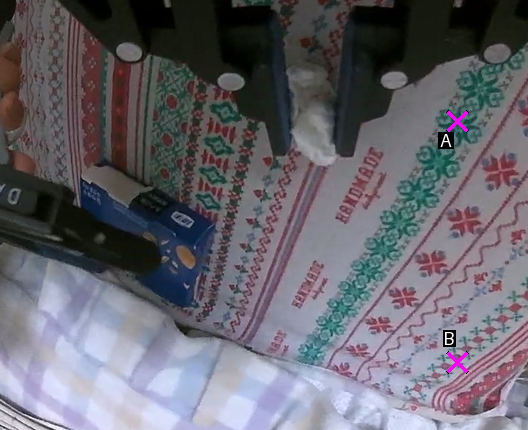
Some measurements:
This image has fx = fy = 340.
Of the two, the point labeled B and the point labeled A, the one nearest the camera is the point labeled A.
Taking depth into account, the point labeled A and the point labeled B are 0.15 m apart.
